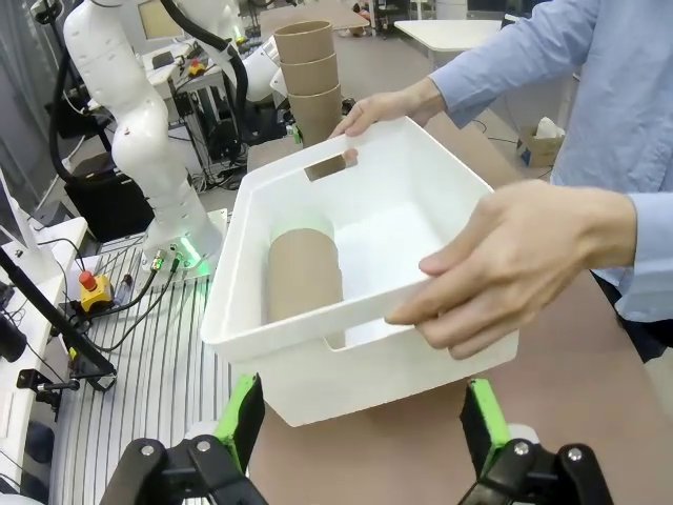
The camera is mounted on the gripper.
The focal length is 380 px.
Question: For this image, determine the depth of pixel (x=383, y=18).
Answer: Around 456 centimeters

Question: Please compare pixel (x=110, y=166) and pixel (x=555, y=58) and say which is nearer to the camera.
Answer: Pixel (x=555, y=58)

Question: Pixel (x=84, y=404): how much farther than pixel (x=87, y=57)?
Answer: Around 21 centimeters

